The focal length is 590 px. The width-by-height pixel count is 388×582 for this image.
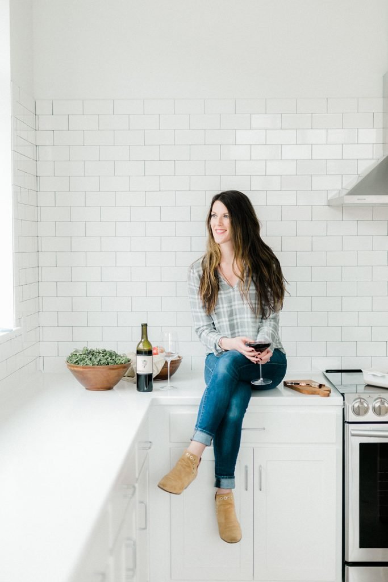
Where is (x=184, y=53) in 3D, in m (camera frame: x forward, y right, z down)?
(3.36, -0.05, -1.35)

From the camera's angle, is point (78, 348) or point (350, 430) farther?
point (78, 348)

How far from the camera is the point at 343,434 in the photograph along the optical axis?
2.86m

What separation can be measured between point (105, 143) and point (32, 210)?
1.86 feet

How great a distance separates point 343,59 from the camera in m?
3.35

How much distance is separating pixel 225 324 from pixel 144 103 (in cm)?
136

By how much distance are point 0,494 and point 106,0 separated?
280 centimetres

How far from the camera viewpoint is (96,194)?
3.43 meters

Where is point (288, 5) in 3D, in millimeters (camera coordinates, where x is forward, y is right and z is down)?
(3328, 530, -1602)

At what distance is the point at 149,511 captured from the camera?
283 cm

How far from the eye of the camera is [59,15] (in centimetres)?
336

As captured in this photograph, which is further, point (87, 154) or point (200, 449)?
point (87, 154)

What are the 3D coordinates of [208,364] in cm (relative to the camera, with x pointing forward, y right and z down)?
(307, 8, 38)

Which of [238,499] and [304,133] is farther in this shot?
[304,133]

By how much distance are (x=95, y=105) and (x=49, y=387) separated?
63.2 inches

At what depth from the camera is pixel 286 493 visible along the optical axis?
2.86 metres

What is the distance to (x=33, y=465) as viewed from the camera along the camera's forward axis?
1850mm

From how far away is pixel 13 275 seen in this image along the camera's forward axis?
301 cm

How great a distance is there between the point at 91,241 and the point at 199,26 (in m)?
1.36

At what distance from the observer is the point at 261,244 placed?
3125 millimetres

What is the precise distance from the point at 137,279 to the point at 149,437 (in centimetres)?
97
